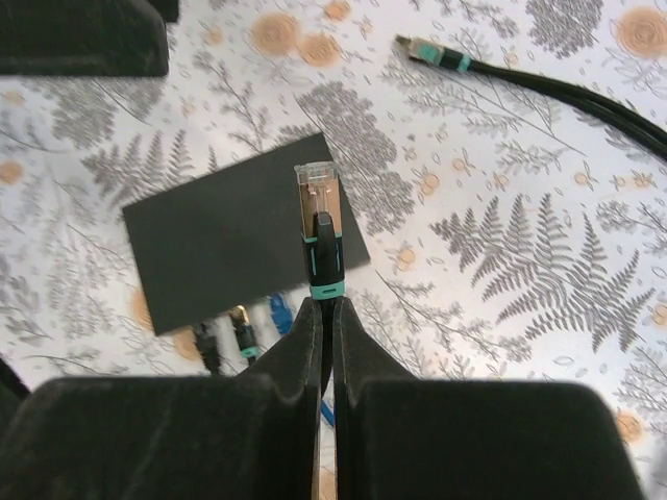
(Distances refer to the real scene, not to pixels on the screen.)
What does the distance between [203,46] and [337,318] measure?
0.313m

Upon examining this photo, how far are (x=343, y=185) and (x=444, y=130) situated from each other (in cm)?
9.2

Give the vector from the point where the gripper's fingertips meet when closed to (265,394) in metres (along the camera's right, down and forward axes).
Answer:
(-0.005, -0.006, -0.111)

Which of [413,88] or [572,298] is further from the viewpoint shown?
[413,88]

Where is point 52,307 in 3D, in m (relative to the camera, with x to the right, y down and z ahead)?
(-0.220, 0.042, 0.317)

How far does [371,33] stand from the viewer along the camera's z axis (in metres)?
0.329

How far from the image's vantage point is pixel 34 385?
309mm

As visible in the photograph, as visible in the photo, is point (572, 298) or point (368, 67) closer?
point (572, 298)

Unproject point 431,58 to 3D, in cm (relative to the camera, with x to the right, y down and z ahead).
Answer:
(7.5, -15.0, 31.1)

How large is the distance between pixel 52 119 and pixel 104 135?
0.052 metres

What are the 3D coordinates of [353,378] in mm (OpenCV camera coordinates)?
(4, 23, 77)

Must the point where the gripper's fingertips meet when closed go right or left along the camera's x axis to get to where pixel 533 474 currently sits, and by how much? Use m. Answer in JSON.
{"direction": "right", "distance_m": 0.016}

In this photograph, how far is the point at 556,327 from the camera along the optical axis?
0.283m

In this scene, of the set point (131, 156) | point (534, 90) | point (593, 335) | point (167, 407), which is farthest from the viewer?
point (131, 156)

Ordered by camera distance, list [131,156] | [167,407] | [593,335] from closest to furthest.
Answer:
[167,407]
[593,335]
[131,156]

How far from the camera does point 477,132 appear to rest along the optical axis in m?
0.309

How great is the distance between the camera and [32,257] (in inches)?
12.79

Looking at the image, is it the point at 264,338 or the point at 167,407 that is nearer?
the point at 167,407

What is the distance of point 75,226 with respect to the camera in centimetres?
32.6

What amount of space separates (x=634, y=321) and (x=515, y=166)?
0.443ft

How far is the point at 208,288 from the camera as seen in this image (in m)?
0.283

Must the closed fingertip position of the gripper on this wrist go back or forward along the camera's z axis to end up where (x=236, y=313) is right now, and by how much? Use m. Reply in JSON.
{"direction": "forward", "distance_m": 0.136}

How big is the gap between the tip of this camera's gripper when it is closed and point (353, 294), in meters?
0.151

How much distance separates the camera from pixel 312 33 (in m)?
0.334

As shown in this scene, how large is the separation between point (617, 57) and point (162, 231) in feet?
1.197

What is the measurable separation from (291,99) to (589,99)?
227 mm

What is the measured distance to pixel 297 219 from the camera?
0.934 ft
